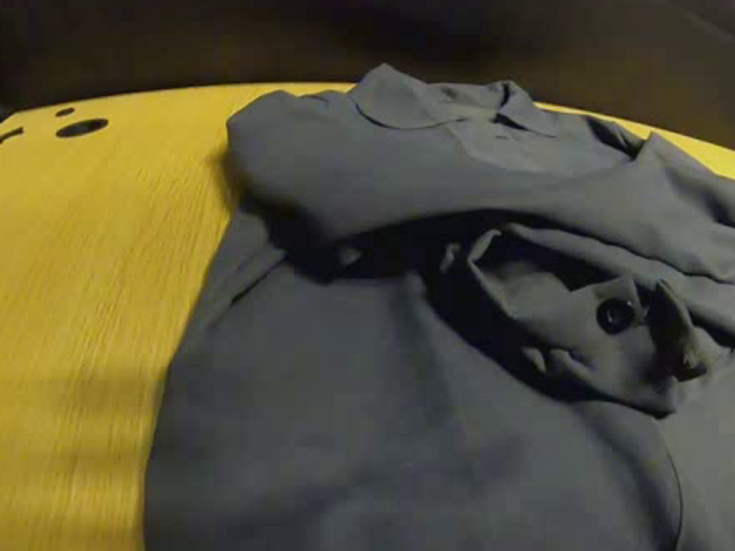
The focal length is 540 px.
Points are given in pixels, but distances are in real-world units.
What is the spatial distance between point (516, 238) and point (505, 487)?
0.444 feet

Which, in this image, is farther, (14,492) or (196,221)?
(196,221)

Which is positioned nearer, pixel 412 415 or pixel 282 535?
pixel 282 535

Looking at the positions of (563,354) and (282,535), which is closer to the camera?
(282,535)

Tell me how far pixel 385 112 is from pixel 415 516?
42.5 cm

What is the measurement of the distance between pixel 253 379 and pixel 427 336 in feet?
0.25

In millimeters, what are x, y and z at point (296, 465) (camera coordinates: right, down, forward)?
(-23, 71, 164)

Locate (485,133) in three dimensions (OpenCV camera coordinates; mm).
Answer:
(108, -151, 466)

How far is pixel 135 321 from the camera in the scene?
0.742 feet

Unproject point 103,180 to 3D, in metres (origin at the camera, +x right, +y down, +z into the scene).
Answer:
(-0.189, -0.091, 0.358)

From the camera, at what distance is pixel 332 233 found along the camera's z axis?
25.4 cm

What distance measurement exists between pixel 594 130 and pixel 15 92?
65.2 centimetres

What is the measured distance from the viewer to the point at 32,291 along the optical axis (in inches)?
9.51

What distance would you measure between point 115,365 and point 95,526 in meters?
0.08

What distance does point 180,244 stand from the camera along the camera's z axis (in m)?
0.28

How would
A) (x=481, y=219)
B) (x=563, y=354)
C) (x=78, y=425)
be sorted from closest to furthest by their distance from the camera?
1. (x=78, y=425)
2. (x=563, y=354)
3. (x=481, y=219)

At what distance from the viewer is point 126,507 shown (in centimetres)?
14.7

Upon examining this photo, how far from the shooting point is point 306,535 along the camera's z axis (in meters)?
0.14

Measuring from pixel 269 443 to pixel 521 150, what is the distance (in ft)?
1.22

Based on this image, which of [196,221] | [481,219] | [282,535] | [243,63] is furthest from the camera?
[243,63]

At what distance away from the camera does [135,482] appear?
0.512ft

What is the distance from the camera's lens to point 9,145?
1.447ft

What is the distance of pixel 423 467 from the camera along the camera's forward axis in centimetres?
16.9
